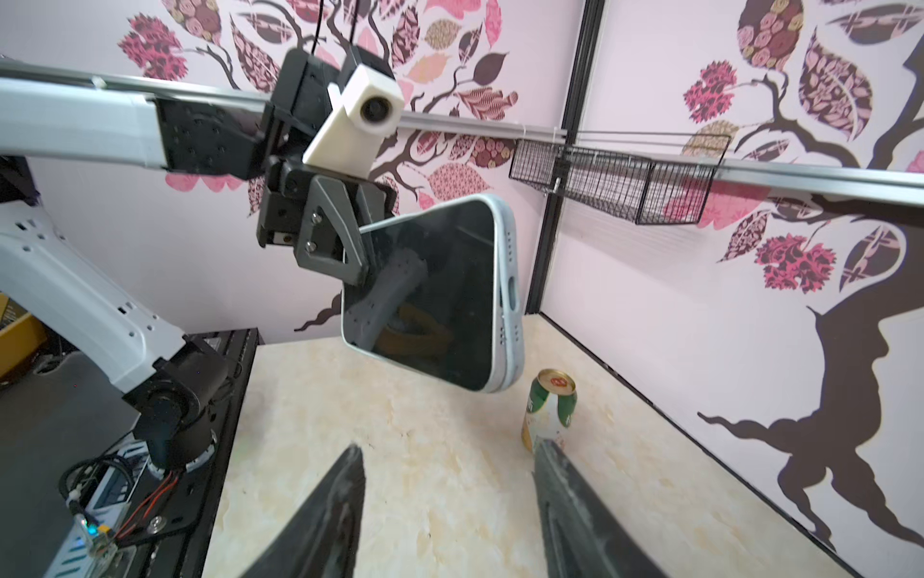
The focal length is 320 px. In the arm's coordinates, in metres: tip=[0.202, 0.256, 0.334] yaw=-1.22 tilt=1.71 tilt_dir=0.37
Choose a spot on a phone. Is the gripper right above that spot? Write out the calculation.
Phone: pixel (431, 314)
Going straight down, the gripper lands: below the picture
Error right in the picture ≈ -0.012 m
Error up in the picture ≈ 0.063 m
Picture right, in the arm's axes = (cos(yaw), sin(yaw)) = (cos(-1.22), sin(-1.22)) = (0.344, -0.939)
Picture up, in the arm's axes = (-sin(yaw), cos(yaw)) = (0.939, 0.344)
Move = error right × picture right + error up × picture up = -0.012 × (0.344, -0.939) + 0.063 × (0.939, 0.344) = (0.055, 0.033) m
New position = tip + move = (0.202, 0.256) + (0.055, 0.033) = (0.257, 0.289) m
Distance to move = √(0.055² + 0.033²) = 0.064 m
Lined up (within 0.02 m)? 0.064 ≥ 0.02, so no
